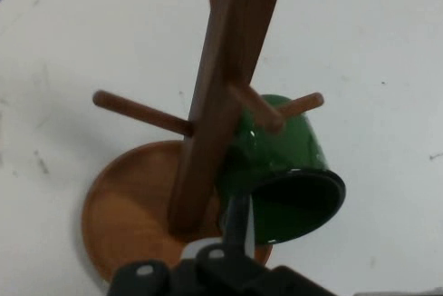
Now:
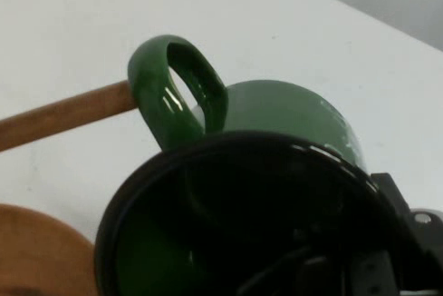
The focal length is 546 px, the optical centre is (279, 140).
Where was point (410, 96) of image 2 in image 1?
[422, 40]
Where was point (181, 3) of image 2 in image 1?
out of view
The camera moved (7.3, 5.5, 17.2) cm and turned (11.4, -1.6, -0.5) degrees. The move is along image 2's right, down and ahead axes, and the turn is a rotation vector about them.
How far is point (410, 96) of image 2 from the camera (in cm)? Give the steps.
Match in image 1: (422, 40)
Lens distortion: small
Corrected for the turn = (422, 40) rotated by (-11.4, 1.6, 0.5) degrees = (436, 151)
Disparity in y = 151 − 96 = 55 px
Pixels from centre = 151 − 140 = 11 px
Depth = (focal length × move down − pixels from centre × move ahead) ÷ disparity = (546 × 5.5 − 11 × 17.2) ÷ 55 = (3003 − 189.2) ÷ 55 = 2813.8 ÷ 55 = 51.2 cm
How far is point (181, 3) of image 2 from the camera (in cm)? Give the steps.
Match in image 1: out of view, so can't triangulate
Depth by eye ≈ 50.8 cm
